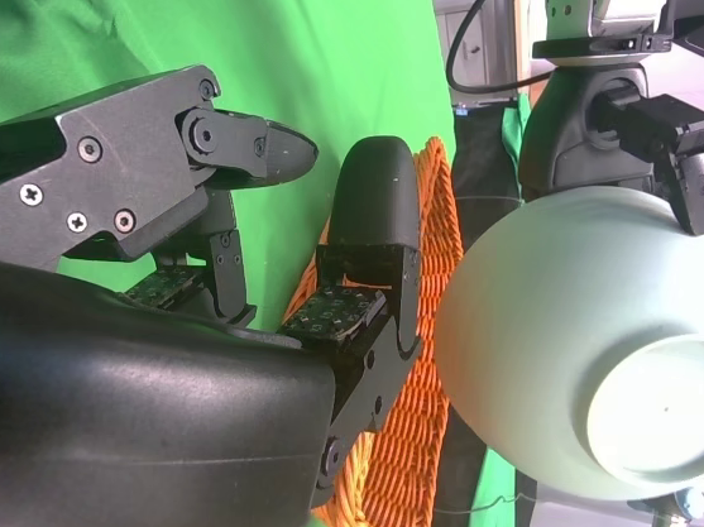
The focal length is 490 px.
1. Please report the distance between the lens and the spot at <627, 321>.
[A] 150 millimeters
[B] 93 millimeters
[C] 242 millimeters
C
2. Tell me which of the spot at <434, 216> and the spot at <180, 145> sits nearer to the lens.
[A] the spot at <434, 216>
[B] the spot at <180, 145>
B
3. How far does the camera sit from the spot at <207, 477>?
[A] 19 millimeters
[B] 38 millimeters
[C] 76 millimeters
C
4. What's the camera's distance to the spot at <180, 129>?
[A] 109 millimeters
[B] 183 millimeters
A
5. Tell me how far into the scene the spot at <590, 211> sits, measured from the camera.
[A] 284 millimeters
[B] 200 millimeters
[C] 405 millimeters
A
